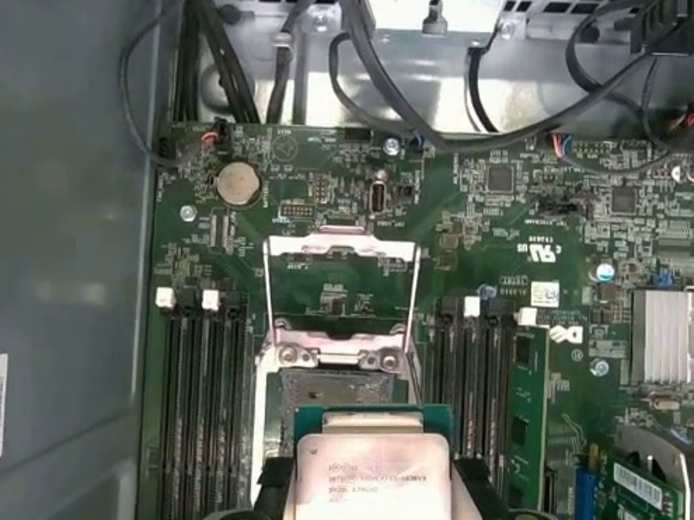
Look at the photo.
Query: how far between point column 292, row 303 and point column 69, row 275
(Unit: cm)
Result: Estimated: 10.0 centimetres.
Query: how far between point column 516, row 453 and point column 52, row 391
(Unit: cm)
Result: Estimated: 18.5 centimetres.
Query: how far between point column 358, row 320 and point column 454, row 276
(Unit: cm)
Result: Estimated: 4.9 centimetres.
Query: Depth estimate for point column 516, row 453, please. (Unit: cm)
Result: Its depth is about 23.9 centimetres.
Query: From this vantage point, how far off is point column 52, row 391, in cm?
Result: I'd estimate 18.4 centimetres.
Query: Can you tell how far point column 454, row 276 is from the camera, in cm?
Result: 26.0 centimetres from the camera.
